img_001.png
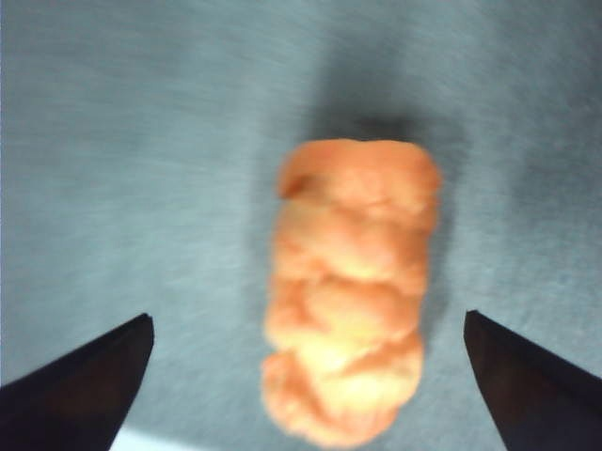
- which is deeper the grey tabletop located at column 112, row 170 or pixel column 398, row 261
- Looks like the grey tabletop located at column 112, row 170.
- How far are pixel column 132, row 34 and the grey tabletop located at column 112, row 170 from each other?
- roughly 5.9 cm
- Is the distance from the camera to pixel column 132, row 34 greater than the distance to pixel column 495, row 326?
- Yes
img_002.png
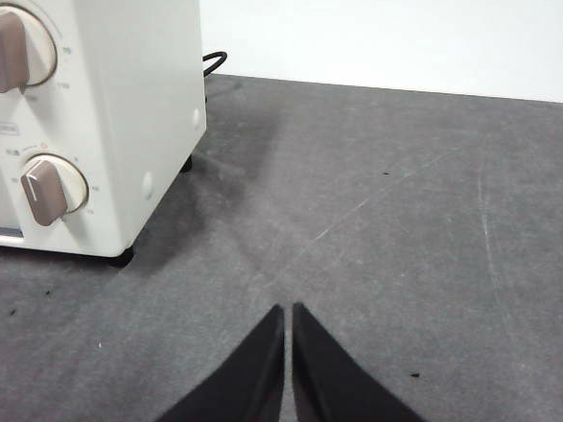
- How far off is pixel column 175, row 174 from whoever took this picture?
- Close to 34.5 cm.
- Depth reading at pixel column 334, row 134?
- About 51.2 cm.
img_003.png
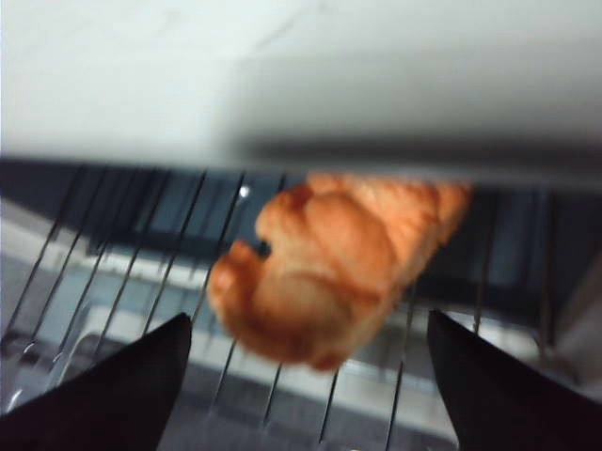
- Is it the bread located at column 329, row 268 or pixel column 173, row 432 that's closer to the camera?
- I'd say the bread located at column 329, row 268.
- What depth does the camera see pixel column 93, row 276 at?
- 26.8 cm from the camera.
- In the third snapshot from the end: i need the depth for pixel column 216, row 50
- It's 17.3 cm away.
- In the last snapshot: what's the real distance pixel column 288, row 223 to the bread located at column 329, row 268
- Around 1.8 cm, point to point.
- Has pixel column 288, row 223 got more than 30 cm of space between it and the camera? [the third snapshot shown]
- No
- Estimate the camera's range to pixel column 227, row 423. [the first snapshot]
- Roughly 19.9 cm from the viewpoint.
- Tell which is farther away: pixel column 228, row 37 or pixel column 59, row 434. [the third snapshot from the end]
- Pixel column 228, row 37 is further.
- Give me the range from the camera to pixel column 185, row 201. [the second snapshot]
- Looks like 37.4 cm.
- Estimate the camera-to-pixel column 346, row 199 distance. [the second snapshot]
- Its depth is about 39.2 cm.
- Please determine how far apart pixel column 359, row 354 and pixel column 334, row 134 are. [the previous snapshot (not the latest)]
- approx 31.5 cm
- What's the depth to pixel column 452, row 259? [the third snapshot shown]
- Looks like 20.5 cm.
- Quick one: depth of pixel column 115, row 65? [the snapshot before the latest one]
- That's 23.0 cm.
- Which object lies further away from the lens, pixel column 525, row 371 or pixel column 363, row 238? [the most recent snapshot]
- Farther: pixel column 363, row 238
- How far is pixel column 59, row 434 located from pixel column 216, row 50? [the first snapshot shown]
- Estimated: 14.4 cm.
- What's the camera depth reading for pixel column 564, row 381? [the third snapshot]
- About 16.7 cm from the camera.
